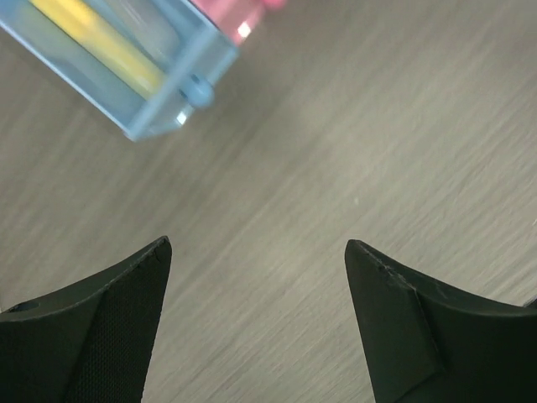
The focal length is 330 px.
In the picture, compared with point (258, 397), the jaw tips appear higher.
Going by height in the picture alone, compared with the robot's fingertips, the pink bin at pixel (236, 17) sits higher.
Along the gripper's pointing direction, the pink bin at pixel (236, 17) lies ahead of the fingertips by 16.0 centimeters.
